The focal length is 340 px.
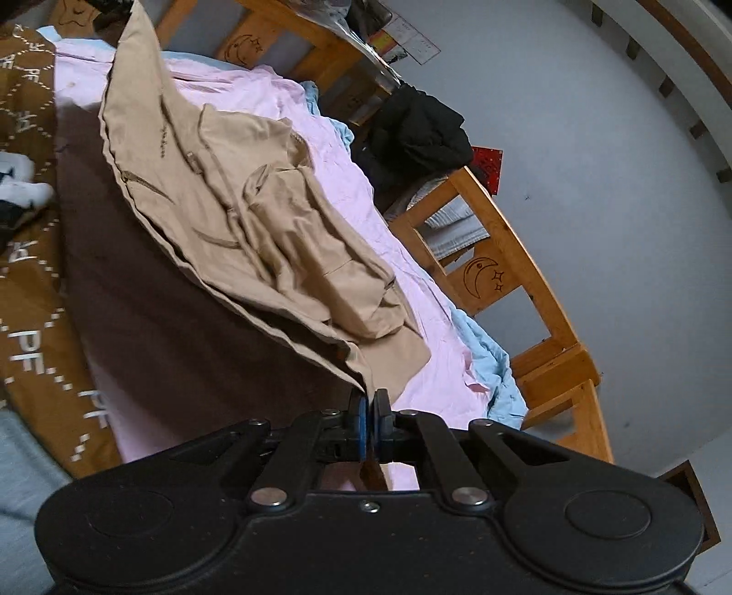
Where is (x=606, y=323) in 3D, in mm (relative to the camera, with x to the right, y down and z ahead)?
(1663, 54, 2010)

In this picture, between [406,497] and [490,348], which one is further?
[490,348]

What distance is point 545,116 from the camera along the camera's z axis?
187.3 centimetres

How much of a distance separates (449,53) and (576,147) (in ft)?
3.97

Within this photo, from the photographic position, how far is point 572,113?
70.13 inches

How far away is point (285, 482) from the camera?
0.194ft

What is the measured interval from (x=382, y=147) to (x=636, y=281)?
2.00 m

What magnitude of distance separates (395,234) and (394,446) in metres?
0.80

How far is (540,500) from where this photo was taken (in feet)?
0.17

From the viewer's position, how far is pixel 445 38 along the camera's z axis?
2.01 m

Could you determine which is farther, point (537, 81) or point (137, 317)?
point (537, 81)

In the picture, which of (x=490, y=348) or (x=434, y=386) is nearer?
(x=434, y=386)

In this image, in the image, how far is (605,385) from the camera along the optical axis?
2086 millimetres

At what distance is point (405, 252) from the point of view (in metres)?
0.77

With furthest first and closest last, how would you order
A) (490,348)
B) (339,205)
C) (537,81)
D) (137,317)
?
(537,81) → (490,348) → (339,205) → (137,317)

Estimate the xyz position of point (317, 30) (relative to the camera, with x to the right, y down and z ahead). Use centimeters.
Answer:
(-14.4, -75.6, 66.3)

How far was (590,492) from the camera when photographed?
49mm

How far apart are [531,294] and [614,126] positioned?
206.6cm

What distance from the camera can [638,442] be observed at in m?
2.02

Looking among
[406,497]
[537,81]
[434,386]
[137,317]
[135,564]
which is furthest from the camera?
[537,81]

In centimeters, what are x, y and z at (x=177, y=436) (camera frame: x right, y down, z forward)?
(-15.6, 9.7, 23.1)

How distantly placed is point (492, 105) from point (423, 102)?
1.43 meters

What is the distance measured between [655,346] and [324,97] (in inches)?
102.05
